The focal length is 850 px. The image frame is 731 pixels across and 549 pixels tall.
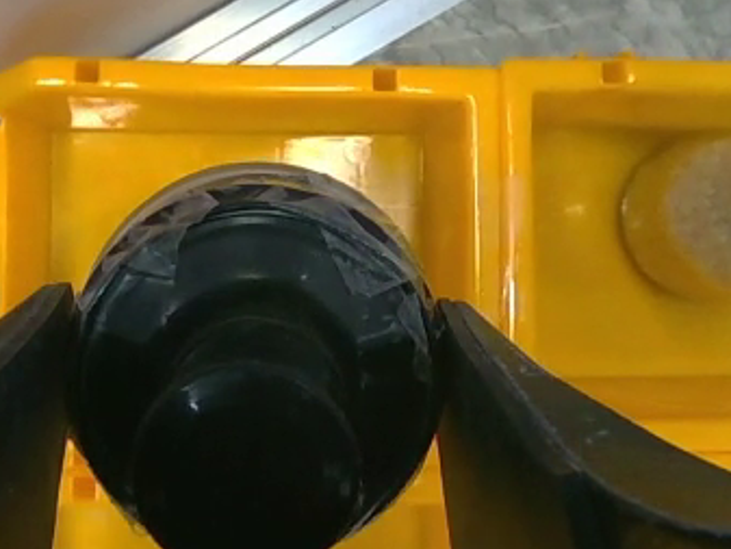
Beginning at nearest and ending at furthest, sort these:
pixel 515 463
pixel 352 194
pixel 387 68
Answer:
pixel 515 463
pixel 352 194
pixel 387 68

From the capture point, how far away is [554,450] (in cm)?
8.4

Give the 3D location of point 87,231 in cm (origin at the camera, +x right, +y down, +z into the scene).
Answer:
(-10.6, -1.6, 31.6)

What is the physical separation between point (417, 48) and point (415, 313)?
0.723 feet

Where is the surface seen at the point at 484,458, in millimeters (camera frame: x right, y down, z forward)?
(14, 22, 105)

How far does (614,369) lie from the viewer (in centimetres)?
33.9

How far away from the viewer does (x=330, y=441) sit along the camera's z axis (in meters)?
0.086

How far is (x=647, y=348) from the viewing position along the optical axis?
34.2cm

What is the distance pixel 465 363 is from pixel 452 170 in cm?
15.6

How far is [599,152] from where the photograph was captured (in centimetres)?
33.6

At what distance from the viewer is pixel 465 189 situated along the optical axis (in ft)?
0.842

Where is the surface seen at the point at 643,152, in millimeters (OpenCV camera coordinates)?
(107, -48, 336)

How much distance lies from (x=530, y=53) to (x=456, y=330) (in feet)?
0.753

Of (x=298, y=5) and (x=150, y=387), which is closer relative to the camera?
(x=150, y=387)

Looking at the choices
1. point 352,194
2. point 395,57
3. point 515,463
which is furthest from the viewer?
point 395,57

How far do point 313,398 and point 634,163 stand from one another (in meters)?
0.271

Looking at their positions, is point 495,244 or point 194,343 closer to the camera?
point 194,343

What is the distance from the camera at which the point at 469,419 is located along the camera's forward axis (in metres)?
0.117

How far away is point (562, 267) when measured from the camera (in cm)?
33.7

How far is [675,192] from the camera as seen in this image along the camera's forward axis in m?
0.304

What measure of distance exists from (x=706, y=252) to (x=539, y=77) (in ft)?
0.290

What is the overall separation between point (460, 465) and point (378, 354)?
1.9 centimetres

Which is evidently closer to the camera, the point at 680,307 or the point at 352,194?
the point at 352,194
